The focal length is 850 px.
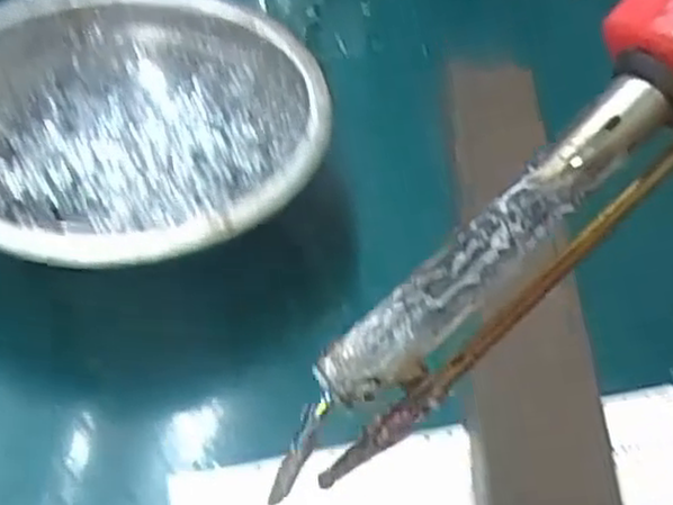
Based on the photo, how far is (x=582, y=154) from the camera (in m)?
0.163

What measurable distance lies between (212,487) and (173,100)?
0.153 meters

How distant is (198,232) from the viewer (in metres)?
0.224

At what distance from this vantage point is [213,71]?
0.304m

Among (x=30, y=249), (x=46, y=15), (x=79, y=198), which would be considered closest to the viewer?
(x=30, y=249)

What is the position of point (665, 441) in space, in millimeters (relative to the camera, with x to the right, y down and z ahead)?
(89, 51, 236)

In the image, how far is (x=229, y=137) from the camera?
0.303 meters

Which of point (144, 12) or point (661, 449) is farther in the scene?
point (144, 12)

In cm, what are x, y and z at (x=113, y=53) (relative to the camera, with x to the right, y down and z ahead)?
(-8.2, -7.3, 30.6)

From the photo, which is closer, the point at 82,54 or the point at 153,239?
the point at 153,239

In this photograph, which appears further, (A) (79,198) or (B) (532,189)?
(A) (79,198)

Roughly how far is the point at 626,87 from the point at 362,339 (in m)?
0.070

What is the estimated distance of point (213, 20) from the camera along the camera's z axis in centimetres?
30.0

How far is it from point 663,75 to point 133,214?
0.160 m

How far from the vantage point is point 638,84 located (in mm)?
164

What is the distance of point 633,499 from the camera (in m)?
0.223

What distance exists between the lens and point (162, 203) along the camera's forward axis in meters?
0.265

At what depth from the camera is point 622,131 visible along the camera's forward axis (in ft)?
0.530

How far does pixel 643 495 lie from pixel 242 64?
186 millimetres

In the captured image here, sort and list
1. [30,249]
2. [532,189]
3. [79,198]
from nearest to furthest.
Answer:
[532,189] → [30,249] → [79,198]

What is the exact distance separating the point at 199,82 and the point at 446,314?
0.178m

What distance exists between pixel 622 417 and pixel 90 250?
0.495 feet

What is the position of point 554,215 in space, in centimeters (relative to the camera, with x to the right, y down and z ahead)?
(4.1, -0.7, 16.2)
